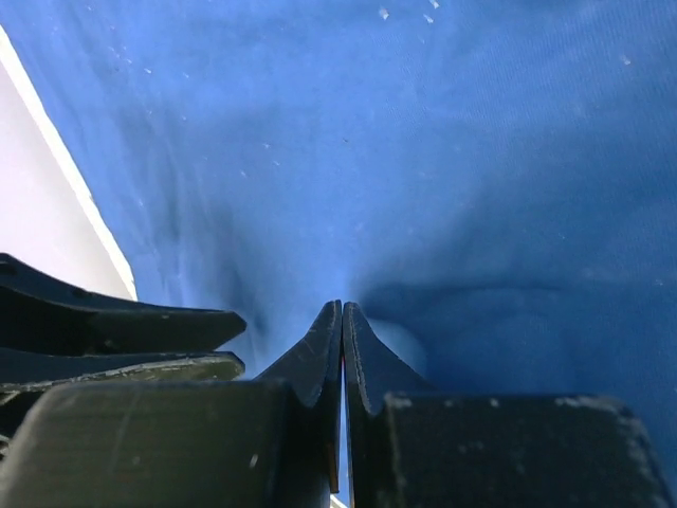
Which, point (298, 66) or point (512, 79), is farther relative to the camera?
point (298, 66)

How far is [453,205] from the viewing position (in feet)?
0.386

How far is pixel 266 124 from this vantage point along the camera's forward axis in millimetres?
161

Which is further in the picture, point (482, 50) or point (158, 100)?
point (158, 100)

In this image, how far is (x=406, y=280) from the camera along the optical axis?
0.147 metres

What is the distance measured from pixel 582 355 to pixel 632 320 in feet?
0.061

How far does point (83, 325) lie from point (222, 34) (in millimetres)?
149

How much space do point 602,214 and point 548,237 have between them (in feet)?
0.046

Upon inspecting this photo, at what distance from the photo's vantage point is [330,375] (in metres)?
0.085

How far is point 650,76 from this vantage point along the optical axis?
0.074m

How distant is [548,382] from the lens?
0.123 meters

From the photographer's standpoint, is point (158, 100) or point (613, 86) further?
point (158, 100)

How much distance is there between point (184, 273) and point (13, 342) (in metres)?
0.156

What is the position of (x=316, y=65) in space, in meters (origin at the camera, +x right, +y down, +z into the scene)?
(-0.009, -0.060, 0.128)

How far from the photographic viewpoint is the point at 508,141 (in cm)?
9.8

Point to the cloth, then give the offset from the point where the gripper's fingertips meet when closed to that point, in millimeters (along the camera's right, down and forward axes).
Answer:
[476, 159], offset (34, -44, -44)

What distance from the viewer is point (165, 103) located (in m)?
0.212

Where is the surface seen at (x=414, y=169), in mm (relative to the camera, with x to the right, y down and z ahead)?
(20, -26, 121)
